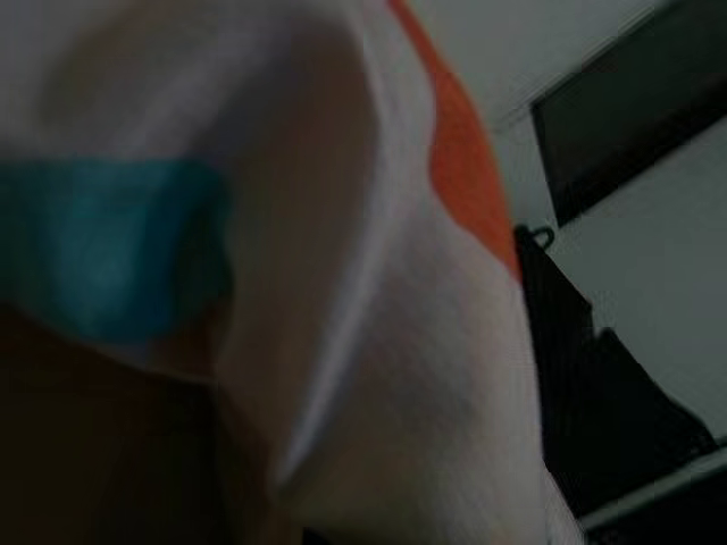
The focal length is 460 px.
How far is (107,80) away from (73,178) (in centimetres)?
1.3

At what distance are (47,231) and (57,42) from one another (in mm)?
24

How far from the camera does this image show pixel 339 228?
0.181 ft

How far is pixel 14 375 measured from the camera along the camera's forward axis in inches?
2.71

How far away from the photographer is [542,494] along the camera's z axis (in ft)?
0.230

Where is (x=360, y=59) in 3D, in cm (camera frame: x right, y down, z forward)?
(-0.1, -2.6, 5.7)

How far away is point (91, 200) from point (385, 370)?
0.042 metres

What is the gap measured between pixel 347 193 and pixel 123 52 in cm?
3.3

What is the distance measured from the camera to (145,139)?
5.8 cm

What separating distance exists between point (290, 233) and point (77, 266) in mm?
27

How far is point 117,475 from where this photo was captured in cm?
6.9

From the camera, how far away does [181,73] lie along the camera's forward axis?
0.056 metres

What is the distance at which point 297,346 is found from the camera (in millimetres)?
57

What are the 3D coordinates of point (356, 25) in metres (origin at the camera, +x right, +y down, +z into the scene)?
(-0.001, -0.031, 0.058)

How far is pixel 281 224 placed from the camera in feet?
0.200

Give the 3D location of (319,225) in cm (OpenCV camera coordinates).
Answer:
(-0.6, -0.6, 5.7)

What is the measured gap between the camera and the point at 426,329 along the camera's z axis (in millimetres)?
57
